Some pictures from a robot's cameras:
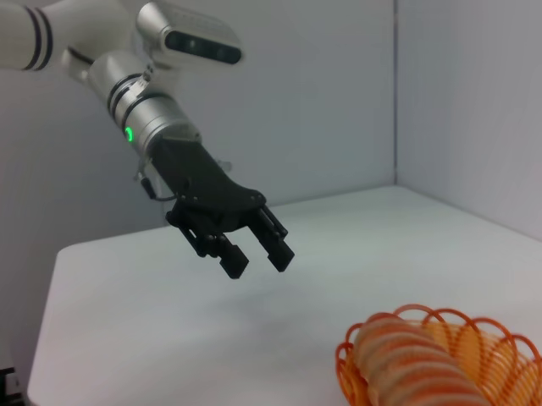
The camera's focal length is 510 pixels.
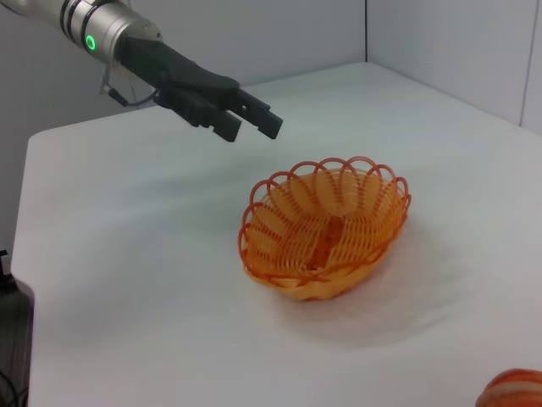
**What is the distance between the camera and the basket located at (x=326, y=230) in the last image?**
44.7 centimeters

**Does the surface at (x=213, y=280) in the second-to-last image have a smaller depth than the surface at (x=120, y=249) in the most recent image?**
No

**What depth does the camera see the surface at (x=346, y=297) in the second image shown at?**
39.4 centimeters

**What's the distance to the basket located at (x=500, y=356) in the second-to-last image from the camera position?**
36.8 centimeters

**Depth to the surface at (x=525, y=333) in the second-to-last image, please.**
44.5 centimeters

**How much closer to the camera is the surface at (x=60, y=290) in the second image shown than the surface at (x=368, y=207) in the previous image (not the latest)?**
38.3 centimeters

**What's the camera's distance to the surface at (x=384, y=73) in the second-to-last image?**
85.9 centimeters

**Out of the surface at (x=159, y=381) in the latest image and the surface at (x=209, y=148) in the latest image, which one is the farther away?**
The surface at (x=209, y=148) in the latest image

